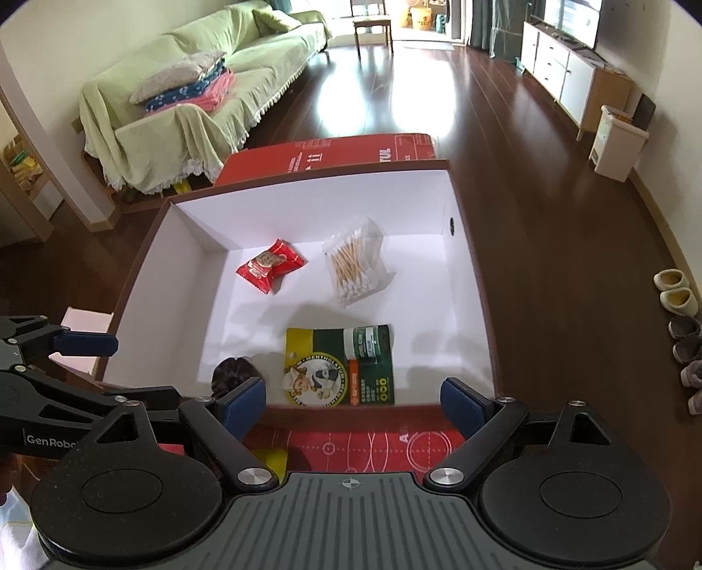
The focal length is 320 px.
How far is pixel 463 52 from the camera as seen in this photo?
2.625 meters

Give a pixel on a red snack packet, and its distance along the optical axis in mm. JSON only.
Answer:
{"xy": [270, 264], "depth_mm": 383}

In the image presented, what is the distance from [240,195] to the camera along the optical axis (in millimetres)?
355

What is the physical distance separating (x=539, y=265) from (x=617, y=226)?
2.071 ft

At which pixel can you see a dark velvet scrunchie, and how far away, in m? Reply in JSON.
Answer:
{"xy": [231, 374], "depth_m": 0.312}

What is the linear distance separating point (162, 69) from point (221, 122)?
1.808ft

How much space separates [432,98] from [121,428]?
2.534 metres

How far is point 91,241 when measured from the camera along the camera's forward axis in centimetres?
165.6

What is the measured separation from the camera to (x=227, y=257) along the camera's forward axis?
17.27 inches

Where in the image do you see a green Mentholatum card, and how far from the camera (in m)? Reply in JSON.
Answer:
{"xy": [339, 366], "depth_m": 0.334}

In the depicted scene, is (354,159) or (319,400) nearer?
(319,400)

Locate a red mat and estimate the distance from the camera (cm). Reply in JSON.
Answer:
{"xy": [364, 443], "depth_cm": 29.2}

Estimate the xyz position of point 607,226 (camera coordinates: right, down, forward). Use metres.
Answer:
(1.267, -0.378, 1.221)

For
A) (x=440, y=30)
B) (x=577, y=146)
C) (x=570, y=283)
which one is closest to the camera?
(x=570, y=283)

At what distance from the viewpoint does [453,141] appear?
5.439 feet

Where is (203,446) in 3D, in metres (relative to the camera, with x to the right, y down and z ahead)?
(-0.036, 0.035, 0.069)

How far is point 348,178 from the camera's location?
334mm

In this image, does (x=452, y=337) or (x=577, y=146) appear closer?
(x=452, y=337)

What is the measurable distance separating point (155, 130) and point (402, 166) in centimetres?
141.4

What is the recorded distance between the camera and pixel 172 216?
1.204 feet

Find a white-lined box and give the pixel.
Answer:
(464, 272)

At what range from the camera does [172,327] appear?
0.366m
